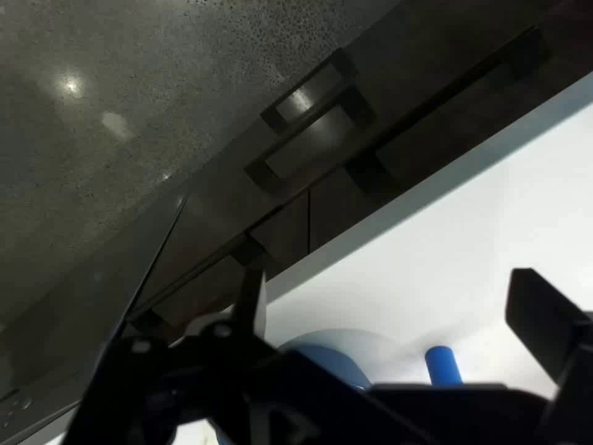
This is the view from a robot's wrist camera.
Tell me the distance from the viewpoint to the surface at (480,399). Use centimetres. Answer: 9
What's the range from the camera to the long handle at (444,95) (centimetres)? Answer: 47
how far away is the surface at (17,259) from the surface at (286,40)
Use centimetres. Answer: 113
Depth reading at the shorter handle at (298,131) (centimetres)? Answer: 71
